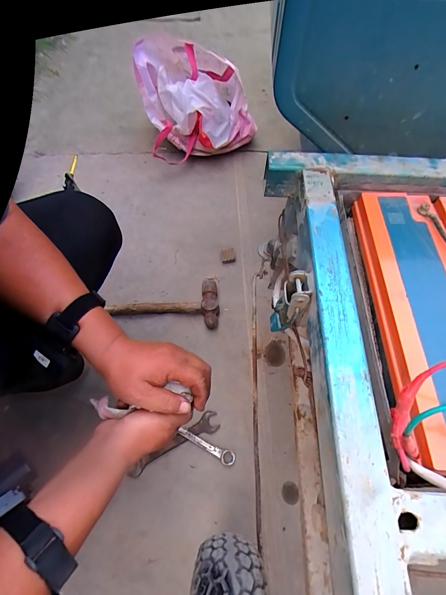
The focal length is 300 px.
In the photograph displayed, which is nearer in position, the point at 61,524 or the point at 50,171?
the point at 61,524

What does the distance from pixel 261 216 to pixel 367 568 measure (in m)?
0.852

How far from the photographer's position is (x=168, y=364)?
0.349m

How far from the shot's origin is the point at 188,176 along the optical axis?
99.9cm

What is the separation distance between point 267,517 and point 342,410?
0.499 metres

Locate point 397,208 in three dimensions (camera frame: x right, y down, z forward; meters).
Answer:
(0.180, -0.091, 0.308)

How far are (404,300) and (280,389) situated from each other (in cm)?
44.9

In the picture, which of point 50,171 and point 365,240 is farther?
point 50,171

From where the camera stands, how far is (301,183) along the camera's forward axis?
0.999 ft

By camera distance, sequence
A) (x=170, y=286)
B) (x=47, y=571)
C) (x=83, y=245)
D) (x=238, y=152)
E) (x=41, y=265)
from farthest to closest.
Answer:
(x=238, y=152), (x=170, y=286), (x=83, y=245), (x=41, y=265), (x=47, y=571)

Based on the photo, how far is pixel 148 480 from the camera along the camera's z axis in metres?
0.577

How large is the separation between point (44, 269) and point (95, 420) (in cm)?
39.9

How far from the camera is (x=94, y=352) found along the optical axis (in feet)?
1.145

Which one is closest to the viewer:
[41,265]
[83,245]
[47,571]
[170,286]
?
[47,571]

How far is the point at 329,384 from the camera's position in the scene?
0.202 m

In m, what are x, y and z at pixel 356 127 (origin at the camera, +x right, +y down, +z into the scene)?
(0.148, -0.189, 0.334)

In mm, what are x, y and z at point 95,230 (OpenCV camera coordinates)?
(-209, -110, 489)

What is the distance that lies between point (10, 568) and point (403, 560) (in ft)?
0.927

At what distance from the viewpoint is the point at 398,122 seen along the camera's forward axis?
1.070ft

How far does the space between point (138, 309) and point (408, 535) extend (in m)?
0.654

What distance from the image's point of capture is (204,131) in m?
0.918

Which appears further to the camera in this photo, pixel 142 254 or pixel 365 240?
pixel 142 254

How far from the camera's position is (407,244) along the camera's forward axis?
0.950 ft
